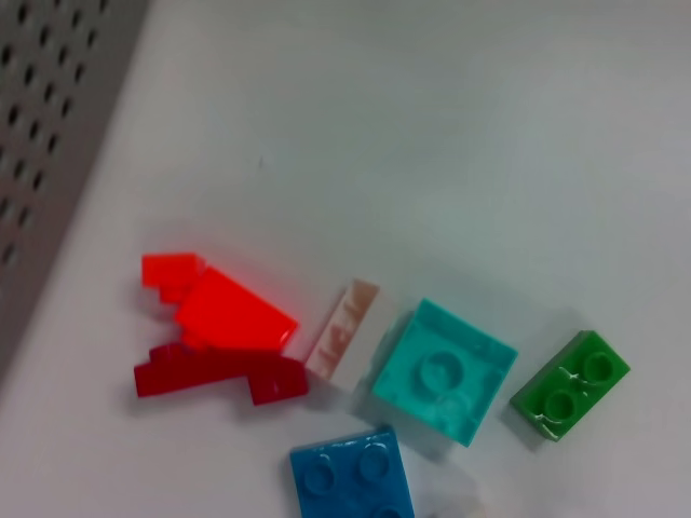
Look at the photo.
Query: If the robot grabbed the green block seen at (569, 385) when it meant to grab the blue block seen at (352, 481), did it err to the left or right?
Result: right
Query: Is a right pan the correct fix for the green block seen at (569, 385) being off-centre?
Result: yes
Query: Taking the top-left corner as the origin, which would have the maximum y pixel coordinate, the pale block seen at (342, 331) or the blue block seen at (352, 481)?
Result: the blue block
Query: Name the side of the pale block seen at (342, 331) where the red block seen at (216, 314) is, right or left.
Result: left
